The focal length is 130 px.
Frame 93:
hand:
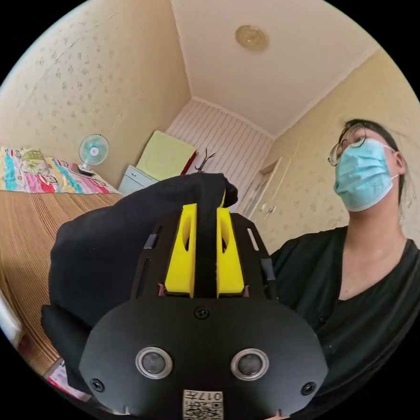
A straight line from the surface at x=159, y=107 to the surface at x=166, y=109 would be 0.22 m long.
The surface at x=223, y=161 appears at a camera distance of 2.57 m.
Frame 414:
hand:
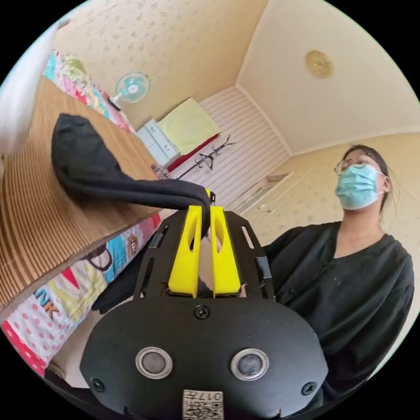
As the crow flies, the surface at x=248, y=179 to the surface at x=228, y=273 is 2.90 m.
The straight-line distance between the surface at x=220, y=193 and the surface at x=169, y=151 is 1.33 m.
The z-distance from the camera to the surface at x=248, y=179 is 2.76 m.
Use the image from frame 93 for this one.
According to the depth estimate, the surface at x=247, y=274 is 0.07 m from the camera.
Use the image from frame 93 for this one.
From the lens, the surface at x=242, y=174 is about 2.62 m away.
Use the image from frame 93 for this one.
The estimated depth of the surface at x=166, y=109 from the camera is 2.09 m.
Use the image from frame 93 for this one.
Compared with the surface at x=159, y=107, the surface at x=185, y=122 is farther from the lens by 0.56 m.
